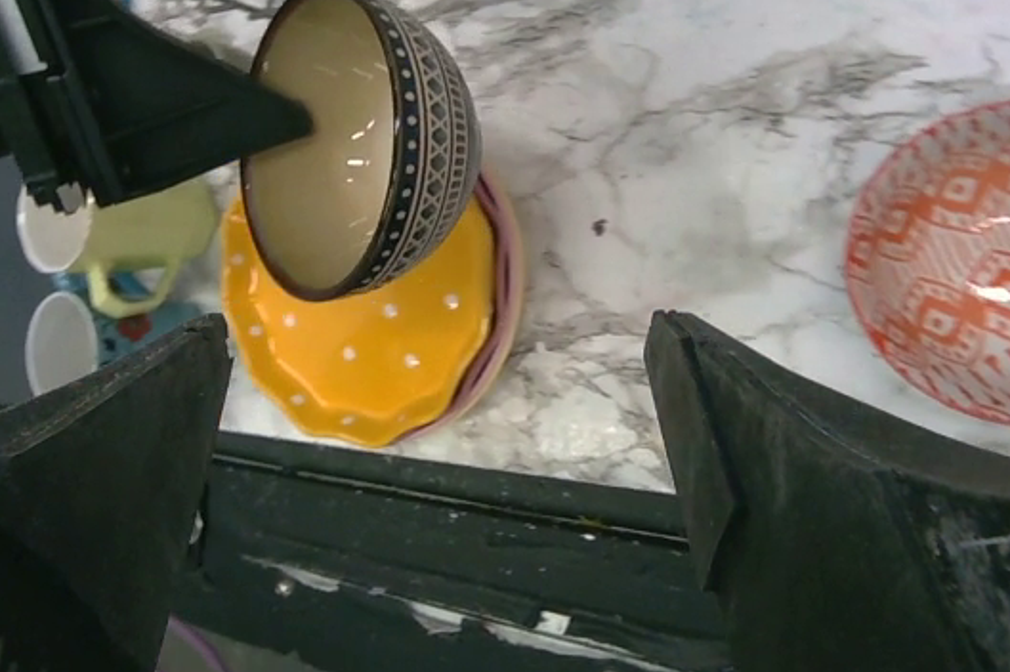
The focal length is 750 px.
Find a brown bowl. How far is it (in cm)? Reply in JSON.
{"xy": [348, 203], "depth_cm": 30.2}
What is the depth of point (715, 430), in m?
0.117
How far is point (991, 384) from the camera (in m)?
0.286
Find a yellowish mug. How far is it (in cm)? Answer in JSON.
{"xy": [163, 228], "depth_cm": 52.4}
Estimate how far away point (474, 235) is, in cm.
39.0
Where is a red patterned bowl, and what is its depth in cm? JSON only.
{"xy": [965, 222], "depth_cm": 31.3}
